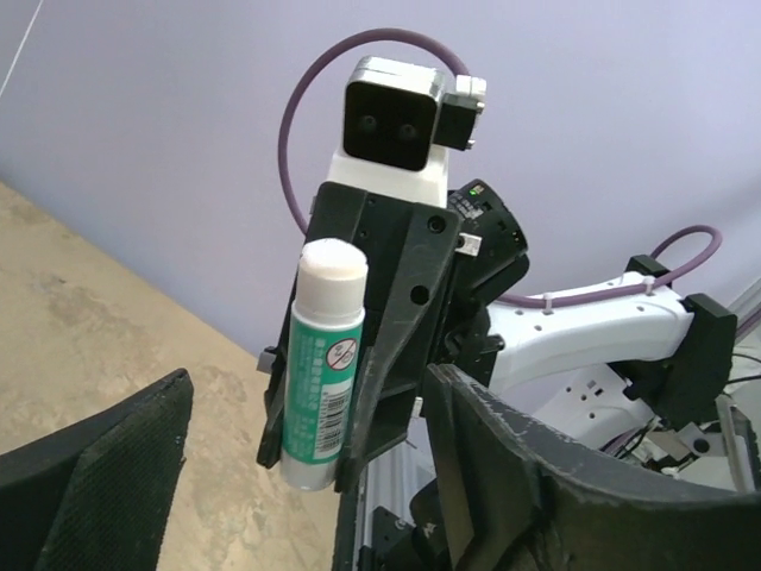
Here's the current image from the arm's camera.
Input: How far is the glue stick near (326, 309) away from the white cap near (333, 261)? Answer in a sentence.
Output: A string stretched from the glue stick near (326, 309) to the white cap near (333, 261) would measure 13 mm.
Input: Compared to 30 mm, is the white cap near (333, 261) wider?
Output: no
Input: So how far away from us is the white cap near (333, 261) in this picture? Answer in a sentence.
Output: The depth at the white cap near (333, 261) is 127 mm.
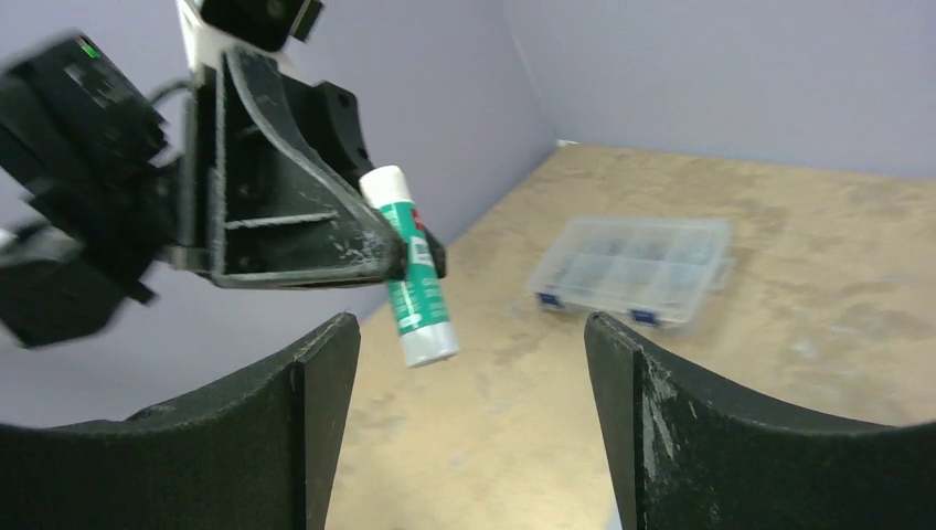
Input: How far is the white cap near (384, 190) away from the glue stick near (417, 303)? Answer in a sentence.
Output: A string stretched from the white cap near (384, 190) to the glue stick near (417, 303) would measure 45 mm.
Input: So how far away from us is the white cap near (384, 190) in this picture? Answer in a sentence.
Output: The depth at the white cap near (384, 190) is 179 mm.
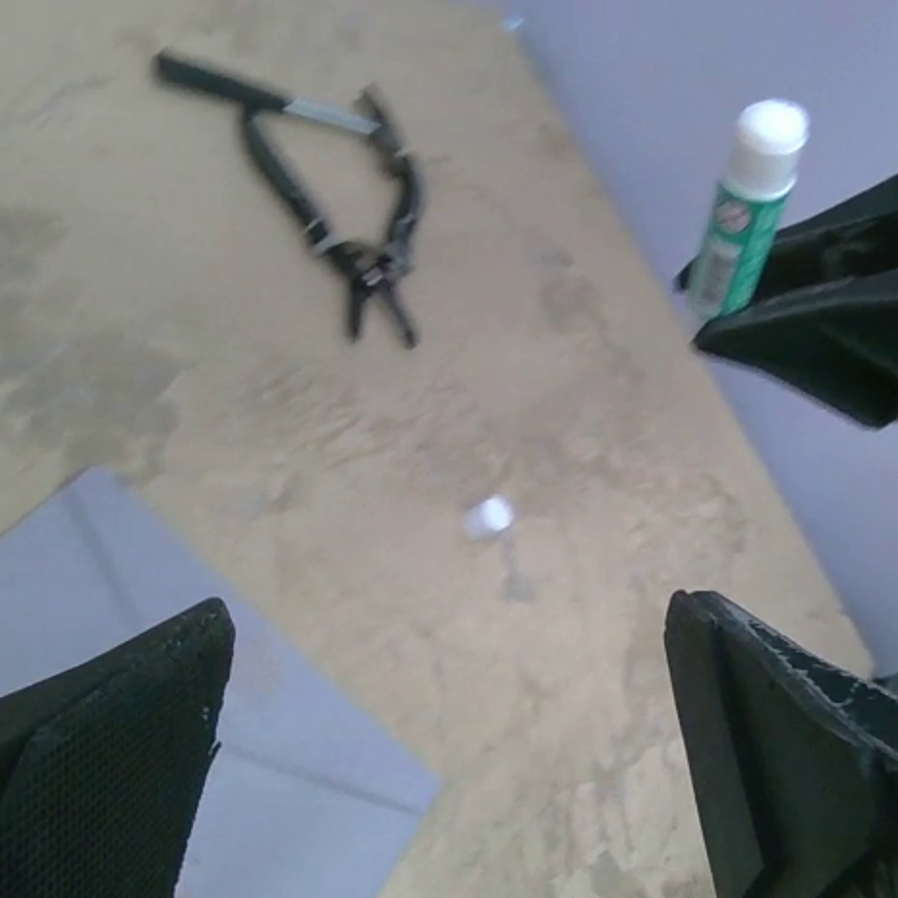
Input: How far is the envelope near (321, 792) away from the green-and-white glue stick near (769, 140)? Answer in a sentence.
Output: A string stretched from the envelope near (321, 792) to the green-and-white glue stick near (769, 140) would measure 317 mm.
Input: So how far away from us is the green-and-white glue stick near (769, 140) in this picture? Answer in a sentence.
Output: The depth at the green-and-white glue stick near (769, 140) is 205 mm.
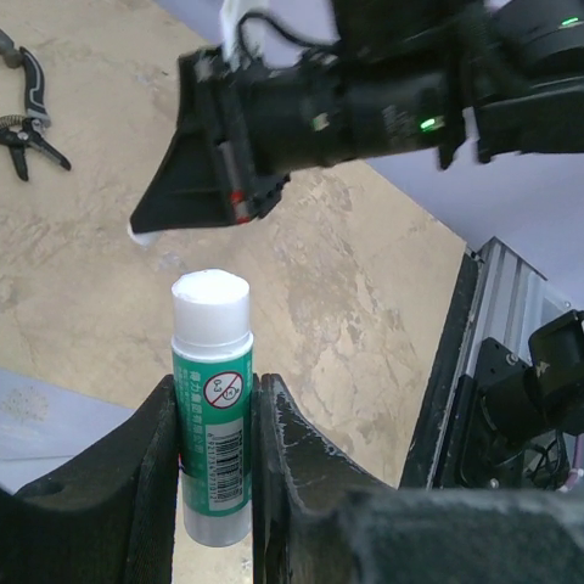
Input: How far is the glue stick near (213, 340) away from the white cap near (209, 291)? Answer in a sentence.
Output: A string stretched from the glue stick near (213, 340) to the white cap near (209, 291) would measure 11 mm.
Input: So how far away from us is the glue stick near (213, 340) in this picture? Answer in a sentence.
Output: The depth at the glue stick near (213, 340) is 116 mm.
